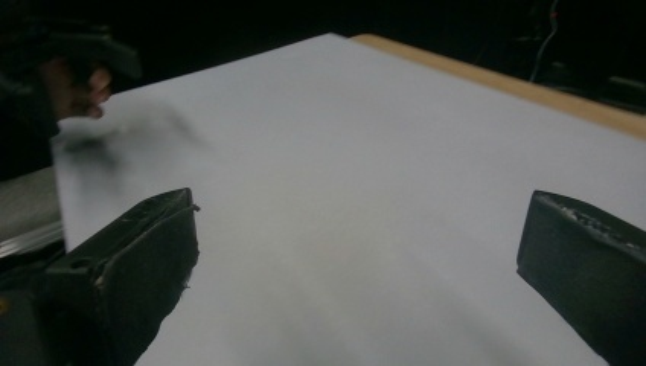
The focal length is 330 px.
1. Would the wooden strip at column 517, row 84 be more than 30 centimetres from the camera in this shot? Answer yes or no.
Yes.
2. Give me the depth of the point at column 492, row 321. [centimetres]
20.7 centimetres.
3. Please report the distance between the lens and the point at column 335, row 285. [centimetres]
23.3 centimetres.
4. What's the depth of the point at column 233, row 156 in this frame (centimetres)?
36.3 centimetres.
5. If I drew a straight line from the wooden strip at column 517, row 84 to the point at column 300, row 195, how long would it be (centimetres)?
40.1 centimetres.
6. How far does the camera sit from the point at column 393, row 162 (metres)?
0.338 metres.
